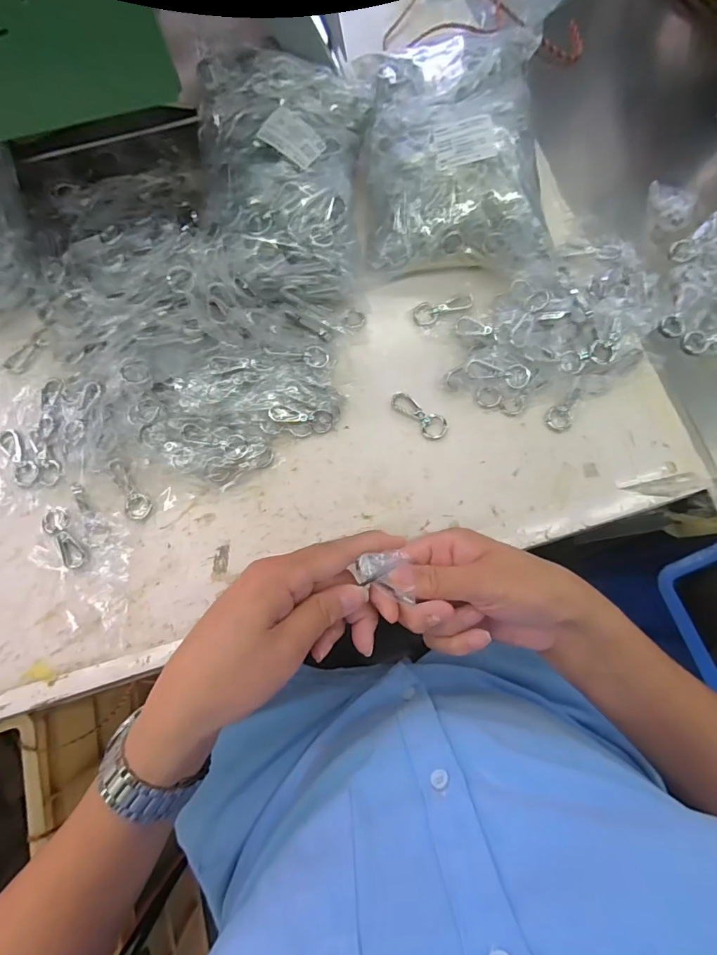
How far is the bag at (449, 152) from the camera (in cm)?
41.0
